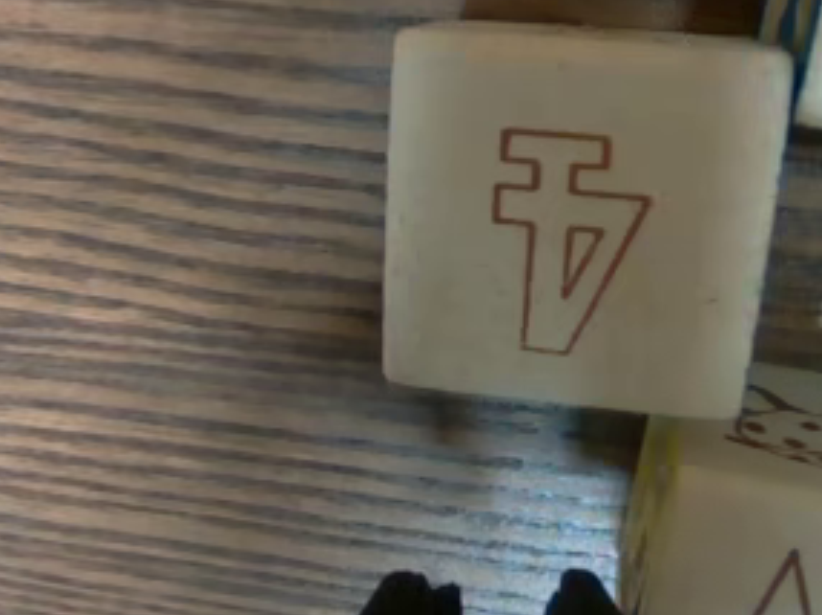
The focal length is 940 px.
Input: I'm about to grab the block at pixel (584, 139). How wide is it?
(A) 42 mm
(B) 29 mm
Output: B
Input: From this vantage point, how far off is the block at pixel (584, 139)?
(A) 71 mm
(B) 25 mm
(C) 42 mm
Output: A
